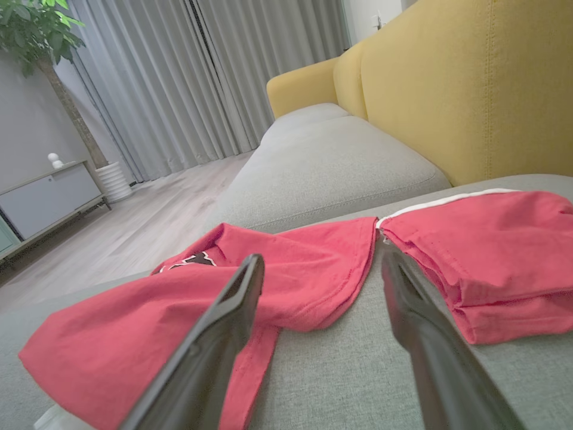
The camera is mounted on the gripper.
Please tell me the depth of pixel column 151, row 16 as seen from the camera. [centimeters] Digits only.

329.4

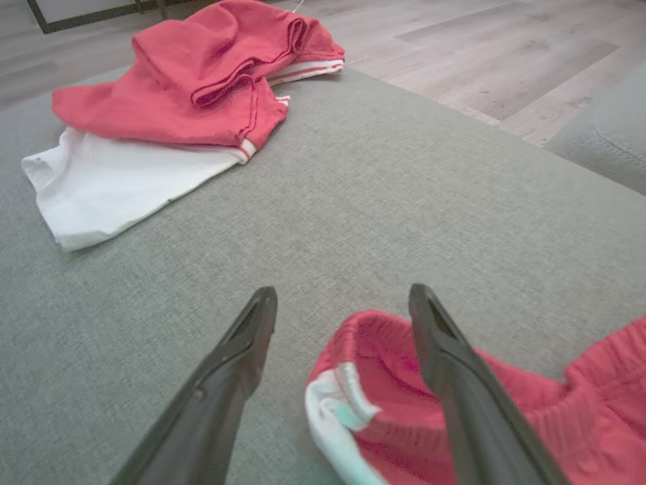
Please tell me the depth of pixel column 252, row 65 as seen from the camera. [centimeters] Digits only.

29.8

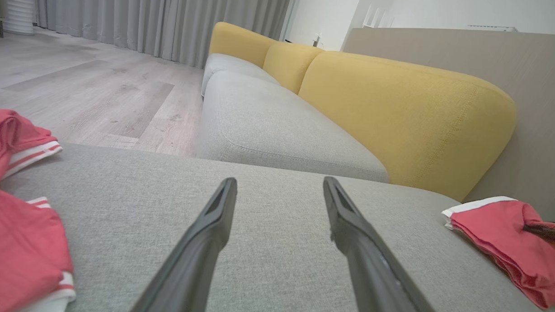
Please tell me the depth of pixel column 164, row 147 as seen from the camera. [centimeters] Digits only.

102.5

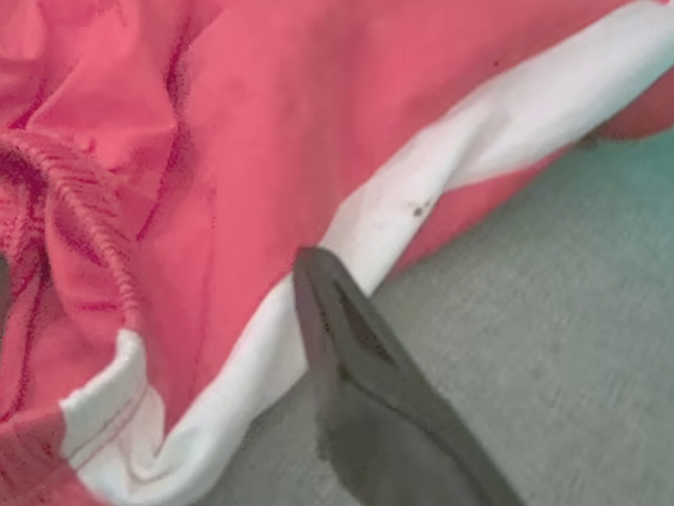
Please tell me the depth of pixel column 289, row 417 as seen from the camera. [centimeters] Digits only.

16.8

